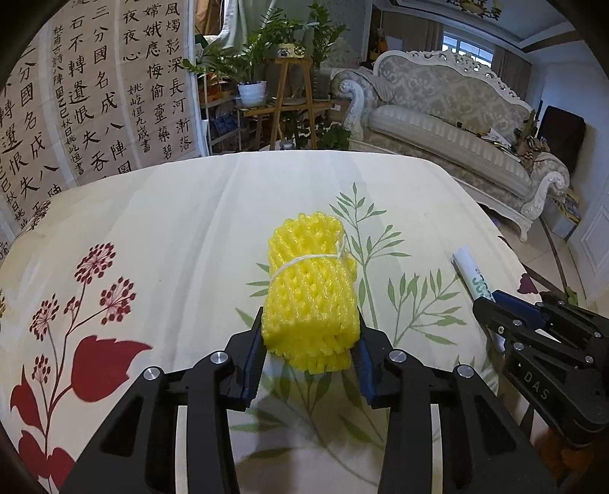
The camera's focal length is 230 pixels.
(1) Could you check which is nearer to the camera, the surface at (392,112) or the flowered tablecloth at (183,213)?
Solution: The flowered tablecloth at (183,213) is closer.
(2) The surface at (412,330) or the surface at (188,262): which one is farther away from the camera?
Solution: It would be the surface at (188,262).
(3) Does the surface at (232,287) or the surface at (435,105) sit farther from the camera?
Solution: The surface at (435,105) is further.
(4) depth of the surface at (192,167)
Solution: The camera is 27.4 cm from the surface at (192,167).
(5) Distance of the surface at (359,94) from the lens?
Solution: Depth: 129.3 cm.
(6) Report the point-to-point distance between the flowered tablecloth at (183,213) and the surface at (412,330).
Solution: roughly 22.6 cm
